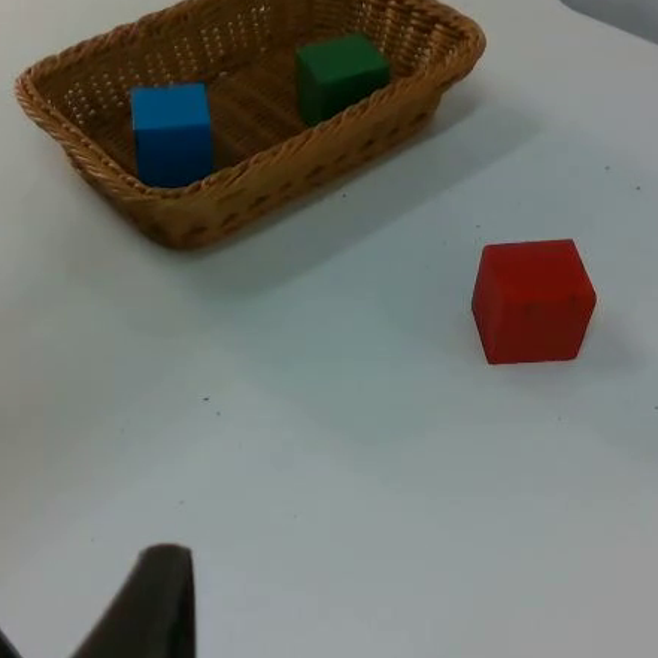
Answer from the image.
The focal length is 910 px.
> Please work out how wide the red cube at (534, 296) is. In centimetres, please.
6.8
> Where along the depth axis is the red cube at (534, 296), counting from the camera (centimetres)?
48.2
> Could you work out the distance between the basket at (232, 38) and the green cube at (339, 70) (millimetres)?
126
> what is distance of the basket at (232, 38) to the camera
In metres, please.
0.704
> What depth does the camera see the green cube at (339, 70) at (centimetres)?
61.6
